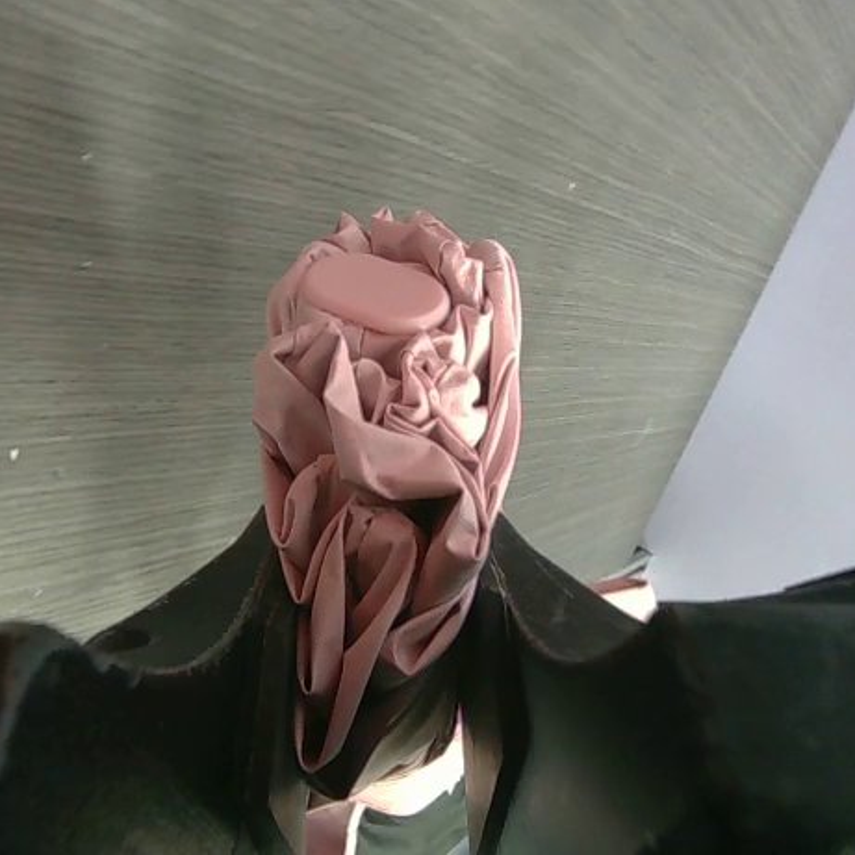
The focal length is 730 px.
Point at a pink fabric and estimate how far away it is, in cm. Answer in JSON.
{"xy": [390, 433], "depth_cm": 9.5}
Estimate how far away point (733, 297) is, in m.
0.561
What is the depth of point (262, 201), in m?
0.208
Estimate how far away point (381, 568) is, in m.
0.096
